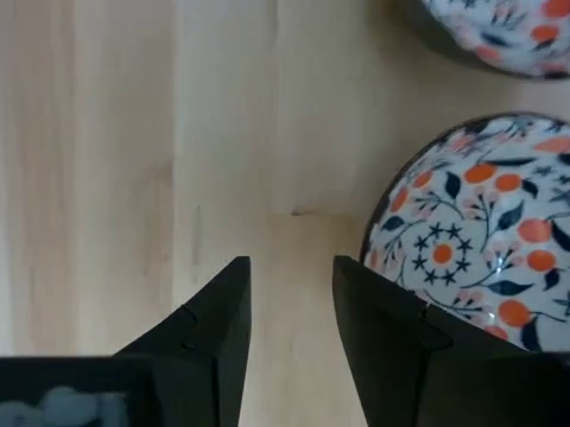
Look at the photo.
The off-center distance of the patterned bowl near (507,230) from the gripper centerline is 102mm to the right.
